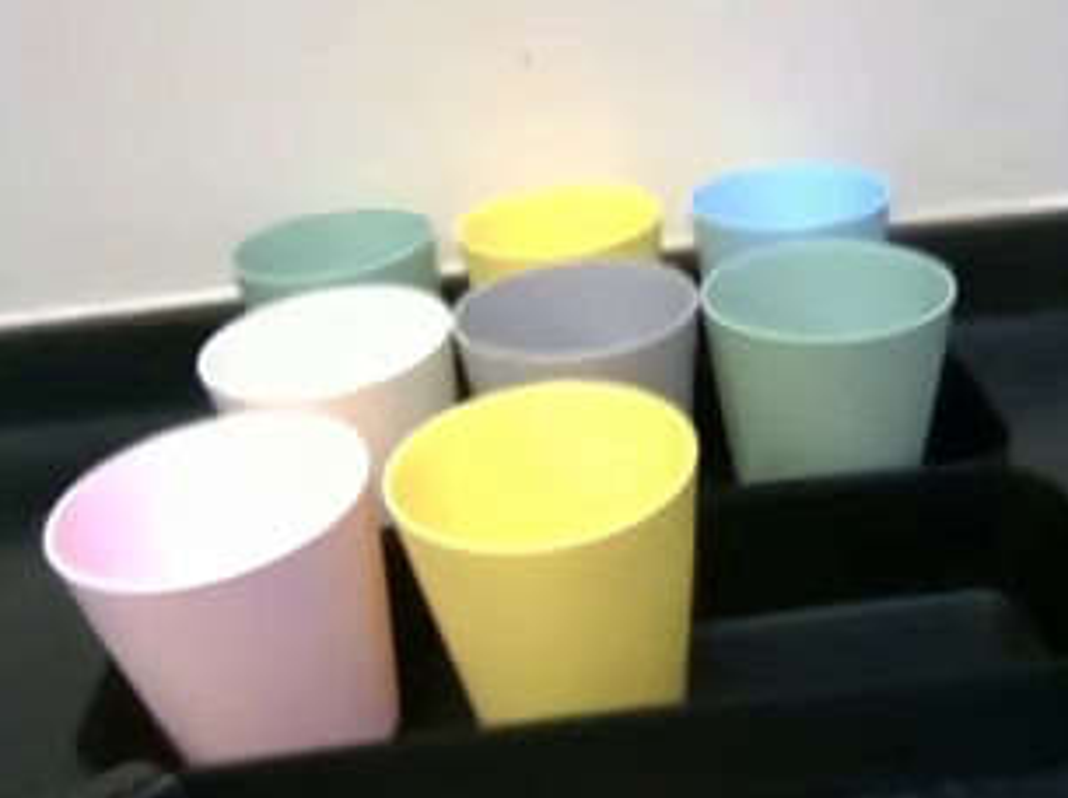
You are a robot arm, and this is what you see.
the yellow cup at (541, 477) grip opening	0.067 m
